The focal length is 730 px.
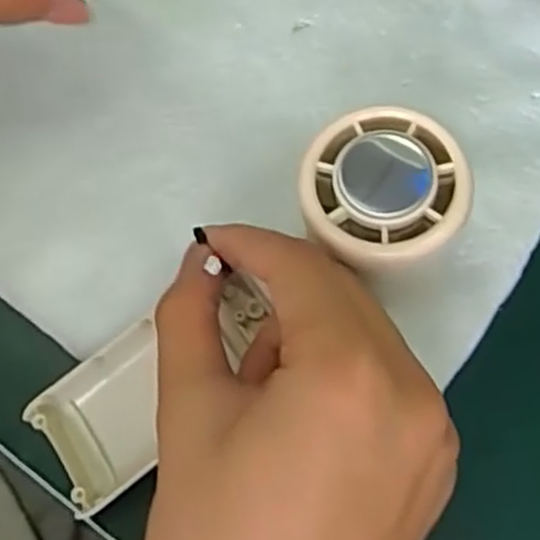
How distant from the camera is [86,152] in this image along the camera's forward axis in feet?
0.981

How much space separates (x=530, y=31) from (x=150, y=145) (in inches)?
6.93

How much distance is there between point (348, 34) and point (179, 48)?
75 millimetres

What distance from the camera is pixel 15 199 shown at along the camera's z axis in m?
0.294

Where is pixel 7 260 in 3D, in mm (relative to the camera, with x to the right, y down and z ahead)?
(-98, -5, 289)

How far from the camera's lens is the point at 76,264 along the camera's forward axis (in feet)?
0.942

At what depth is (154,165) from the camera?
0.296 m

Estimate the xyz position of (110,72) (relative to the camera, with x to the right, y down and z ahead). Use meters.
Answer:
(-0.068, -0.086, 0.315)

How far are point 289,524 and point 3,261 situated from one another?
16.3cm

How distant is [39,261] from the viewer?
0.288m

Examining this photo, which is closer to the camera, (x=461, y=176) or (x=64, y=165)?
(x=461, y=176)

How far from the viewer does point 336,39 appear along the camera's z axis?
31.4 cm

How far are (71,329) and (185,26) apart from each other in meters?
0.139

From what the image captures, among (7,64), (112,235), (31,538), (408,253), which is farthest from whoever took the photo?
(31,538)

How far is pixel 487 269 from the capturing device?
27.4 cm

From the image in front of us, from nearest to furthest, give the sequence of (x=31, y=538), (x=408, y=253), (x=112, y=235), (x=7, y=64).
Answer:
(x=408, y=253) < (x=112, y=235) < (x=7, y=64) < (x=31, y=538)

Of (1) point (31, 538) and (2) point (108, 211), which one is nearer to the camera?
(2) point (108, 211)

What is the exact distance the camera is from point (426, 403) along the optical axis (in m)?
0.193

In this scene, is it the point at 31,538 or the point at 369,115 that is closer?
the point at 369,115

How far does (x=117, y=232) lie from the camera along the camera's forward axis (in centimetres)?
28.9

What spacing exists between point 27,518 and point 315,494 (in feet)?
0.829

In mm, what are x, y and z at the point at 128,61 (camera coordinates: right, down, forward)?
(-61, -91, 316)
